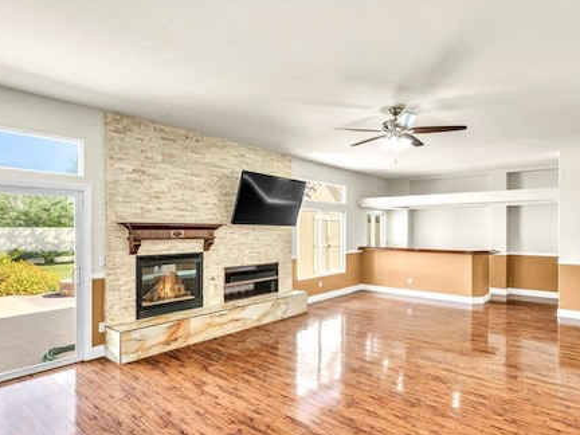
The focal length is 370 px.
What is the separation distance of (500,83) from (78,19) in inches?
138

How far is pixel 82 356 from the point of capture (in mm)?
4265

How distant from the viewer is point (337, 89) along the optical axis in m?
3.65

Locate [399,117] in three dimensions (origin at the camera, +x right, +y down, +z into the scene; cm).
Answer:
(120, -108, 404)

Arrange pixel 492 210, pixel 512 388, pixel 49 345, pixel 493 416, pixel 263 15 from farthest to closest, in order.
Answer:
pixel 492 210
pixel 49 345
pixel 512 388
pixel 493 416
pixel 263 15

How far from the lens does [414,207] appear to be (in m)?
8.99

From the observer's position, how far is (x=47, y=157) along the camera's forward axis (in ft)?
13.4

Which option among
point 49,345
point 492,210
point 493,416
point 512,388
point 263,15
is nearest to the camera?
point 263,15

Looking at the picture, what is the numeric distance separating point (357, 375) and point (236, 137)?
3766mm

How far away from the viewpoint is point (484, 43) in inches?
107

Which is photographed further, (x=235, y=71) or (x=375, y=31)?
(x=235, y=71)

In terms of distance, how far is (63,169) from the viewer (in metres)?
4.21

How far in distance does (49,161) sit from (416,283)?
24.2 feet

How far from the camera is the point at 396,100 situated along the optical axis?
388 centimetres

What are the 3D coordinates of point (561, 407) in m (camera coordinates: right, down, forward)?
(2.38, 1.67, 3.15)

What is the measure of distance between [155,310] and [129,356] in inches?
30.4

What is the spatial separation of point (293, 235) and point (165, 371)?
3771 millimetres

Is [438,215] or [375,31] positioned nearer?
[375,31]

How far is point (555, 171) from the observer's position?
8132 mm

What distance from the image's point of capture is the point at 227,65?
3.16m

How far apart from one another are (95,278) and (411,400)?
3.74 metres

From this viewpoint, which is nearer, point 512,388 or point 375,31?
point 375,31

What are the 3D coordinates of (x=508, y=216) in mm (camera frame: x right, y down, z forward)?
(5148, -1, 8631)
